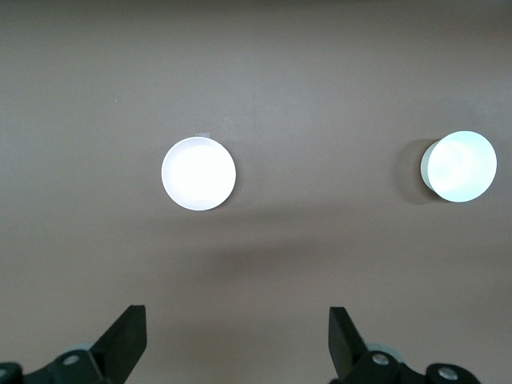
will need to grip the white bowl, how wide is it -> It measures about 0.13 m.
